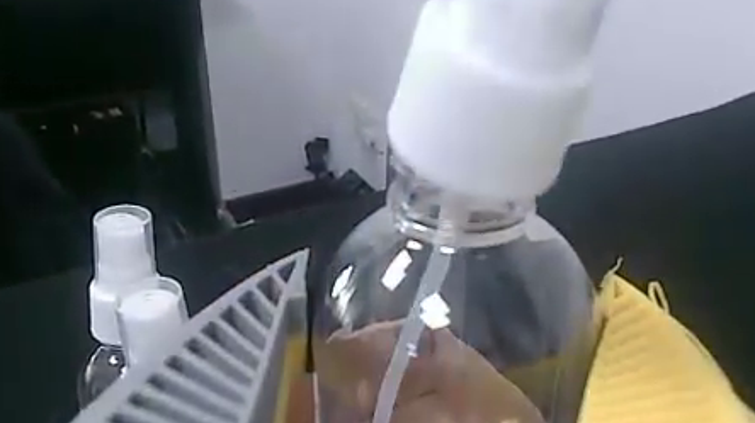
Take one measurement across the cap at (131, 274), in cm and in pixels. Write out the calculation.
Physical size: about 1.8 cm
Edges: (95, 272), (154, 276)
Apparent size = sqrt((154 - 95)^2 + (276 - 272)^2) = 59 px
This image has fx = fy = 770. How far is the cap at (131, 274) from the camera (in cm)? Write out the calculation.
Depth = focal length * physical size / apparent size = 770 * 1.8 / 59 = 23.5 cm
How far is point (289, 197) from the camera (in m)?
1.667
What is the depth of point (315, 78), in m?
1.660
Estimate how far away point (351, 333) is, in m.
0.112
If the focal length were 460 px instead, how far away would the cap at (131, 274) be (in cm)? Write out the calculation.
Depth = focal length * physical size / apparent size = 460 * 1.8 / 59 = 14.0 cm
